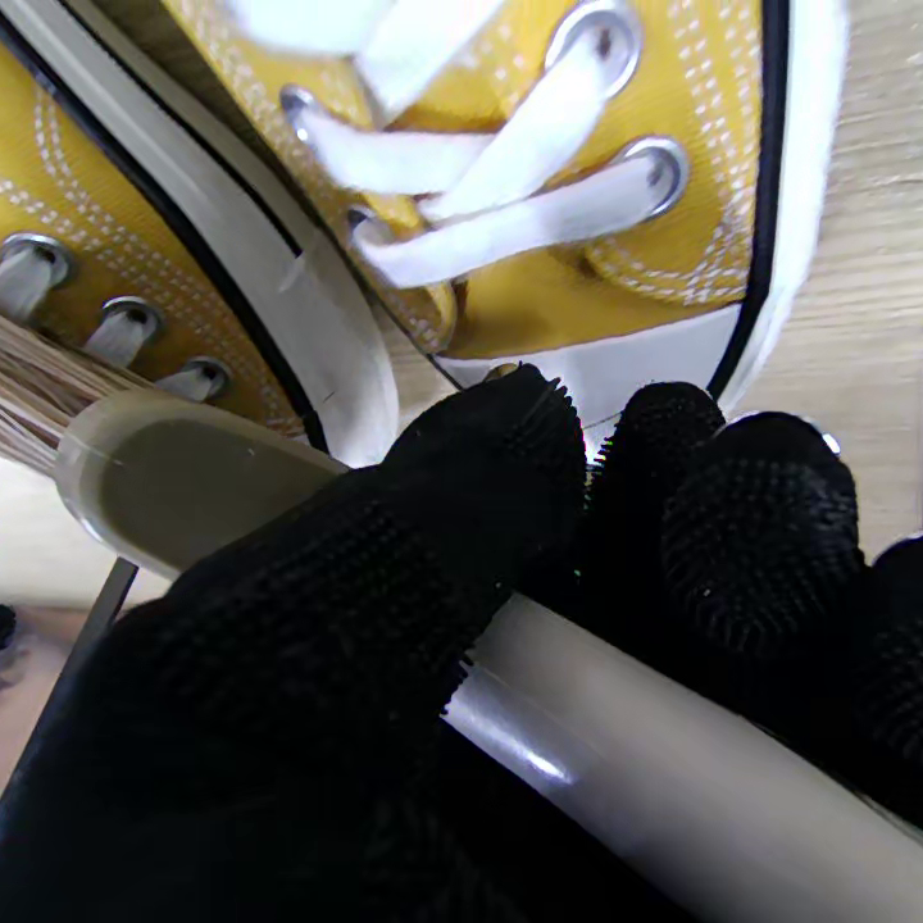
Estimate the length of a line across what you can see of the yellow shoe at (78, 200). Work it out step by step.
Physical span: about 4.8 cm
Opposite edges: (27, 322), (131, 75)
Span in the image = sqrt((131 - 27)^2 + (322 - 75)^2) = 268 px
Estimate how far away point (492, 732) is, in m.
0.085
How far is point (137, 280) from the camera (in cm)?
13.0
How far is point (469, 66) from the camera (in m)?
0.075
